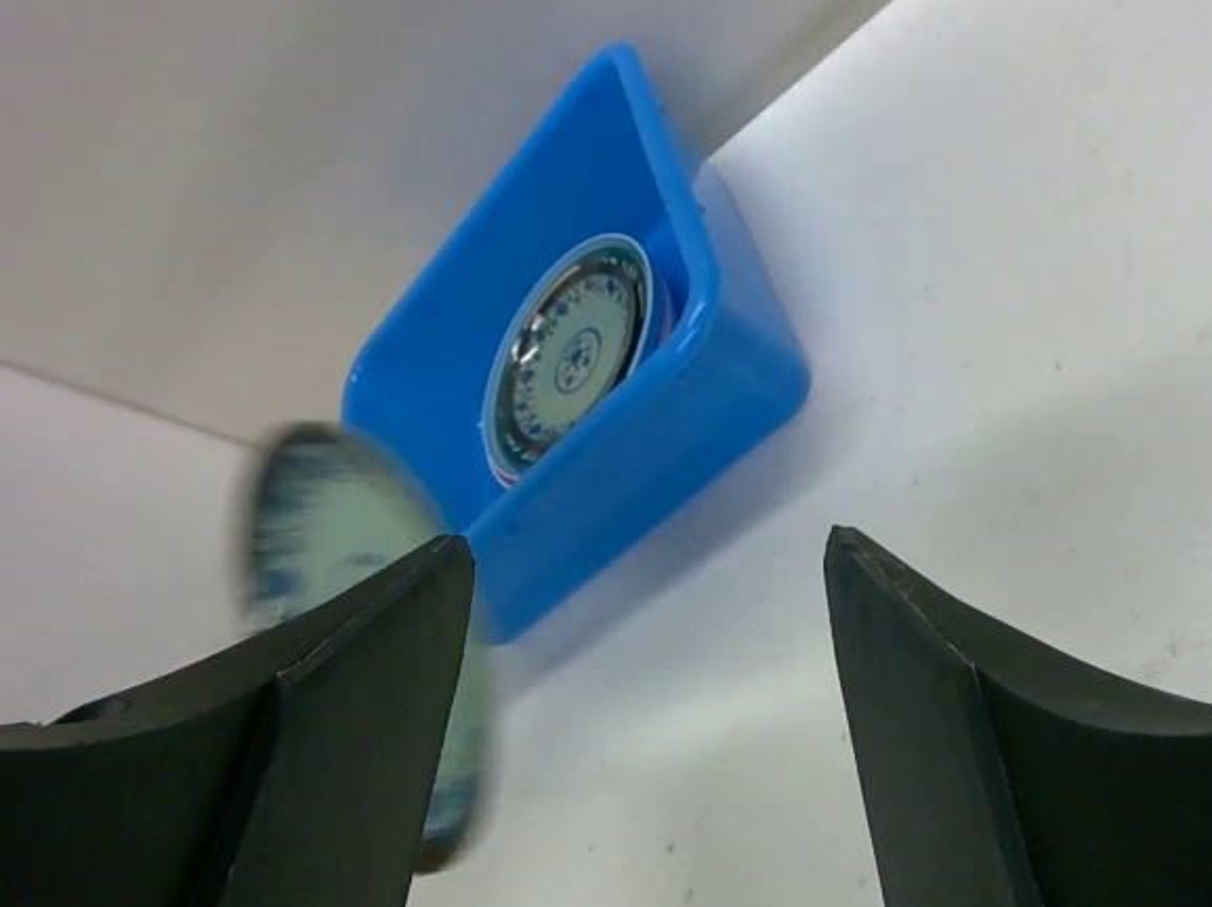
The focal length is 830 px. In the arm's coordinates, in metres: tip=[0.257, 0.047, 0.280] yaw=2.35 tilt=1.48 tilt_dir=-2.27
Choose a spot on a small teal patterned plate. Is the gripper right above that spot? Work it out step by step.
Small teal patterned plate: at (332, 509)
Going straight down, the gripper lands at: (1171, 755)
Offset right in the picture: about -0.167 m
Offset up in the picture: about 0.074 m
Picture right, in the arm's axes = (cos(yaw), sin(yaw)) = (cos(2.35), sin(2.35)) = (-0.703, 0.711)
Picture up, in the arm's axes = (-sin(yaw), cos(yaw)) = (-0.711, -0.703)
Move = offset right * picture right + offset up * picture up = -0.167 * (-0.703, 0.711) + 0.074 * (-0.711, -0.703) = (0.065, -0.171) m
Goal = tip + move = (0.257, 0.047) + (0.065, -0.171) = (0.322, -0.124) m
Distance to move = sqrt(0.065^2 + (-0.171)^2) = 0.183 m
Lined up (within 0.02 m)? 0.183 >= 0.02, so no
